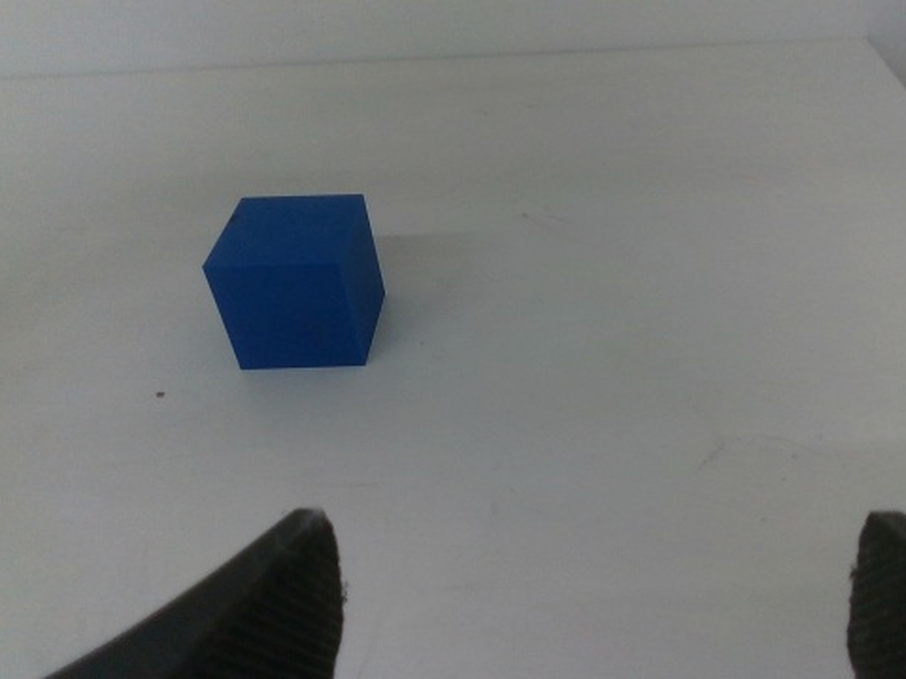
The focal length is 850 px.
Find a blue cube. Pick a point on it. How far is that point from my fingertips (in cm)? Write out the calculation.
Where the fingertips would meet: pixel (601, 565), depth ~ 11.9 cm
Blue cube: pixel (291, 266), depth ~ 31.6 cm
Ahead = object depth - fingertip depth = 31.6 - 11.9 = 19.7 cm
Right of the fingertips ~ -10.3 cm
Down from the fingertips ~ -5.8 cm
Total distance = sqrt(ahead**2 + right**2 + down**2) = sqrt(19.7**2 + (-10.3)**2 + (-5.8)**2) = 23.0 cm
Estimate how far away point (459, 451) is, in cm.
31.1
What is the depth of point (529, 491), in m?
0.296
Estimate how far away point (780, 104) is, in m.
0.523
